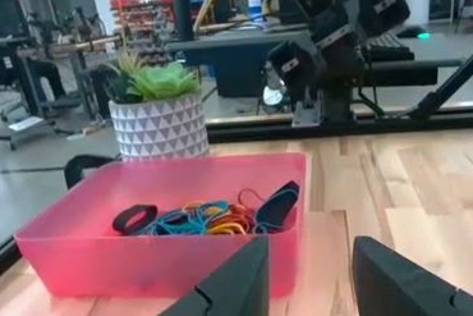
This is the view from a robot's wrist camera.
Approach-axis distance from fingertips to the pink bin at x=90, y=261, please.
It's 213 millimeters.
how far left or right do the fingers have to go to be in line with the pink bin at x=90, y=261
Close to 169 millimeters to the left.
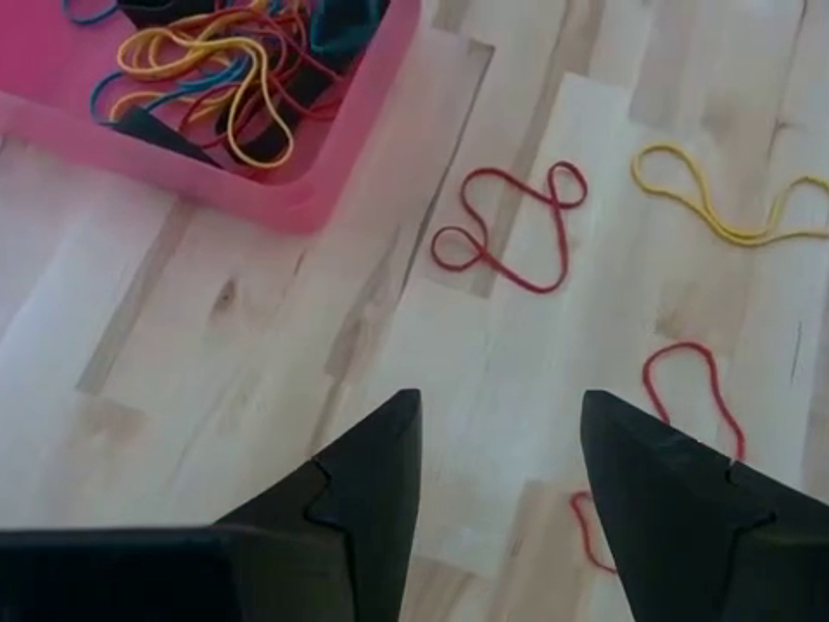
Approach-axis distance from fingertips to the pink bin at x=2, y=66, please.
It's 246 millimeters.
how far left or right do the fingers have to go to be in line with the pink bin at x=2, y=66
Close to 267 millimeters to the left.
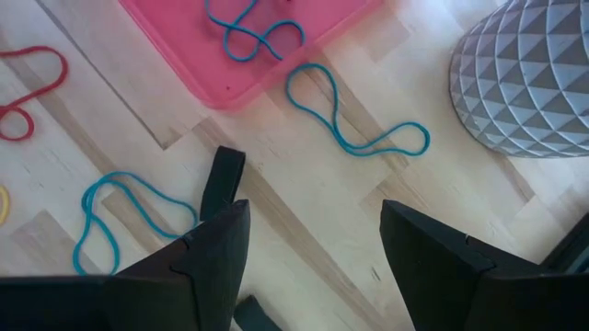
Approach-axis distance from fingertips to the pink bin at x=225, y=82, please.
It's 146 millimeters.
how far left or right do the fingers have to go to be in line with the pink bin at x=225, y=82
Close to 63 millimeters to the left.
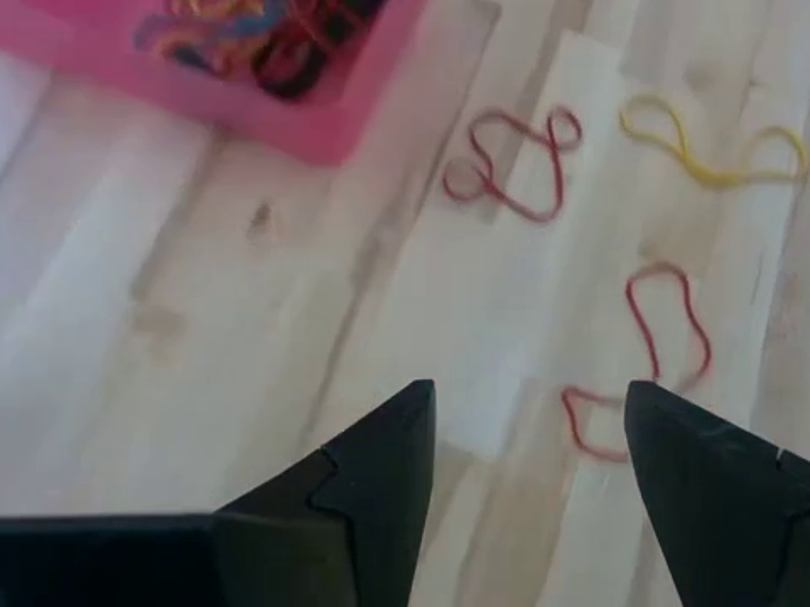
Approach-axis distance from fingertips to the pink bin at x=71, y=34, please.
It's 216 millimeters.
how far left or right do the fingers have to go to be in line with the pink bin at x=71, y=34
Close to 225 millimeters to the left.
